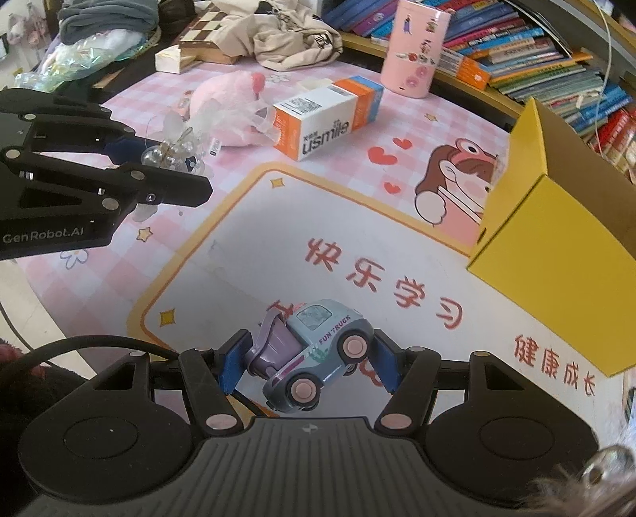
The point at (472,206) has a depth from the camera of 284 millimeters.
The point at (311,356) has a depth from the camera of 115 millimeters.
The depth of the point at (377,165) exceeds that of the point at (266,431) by 250 millimeters.
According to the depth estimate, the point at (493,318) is 215 millimeters from the camera.
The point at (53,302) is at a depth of 192 millimeters.
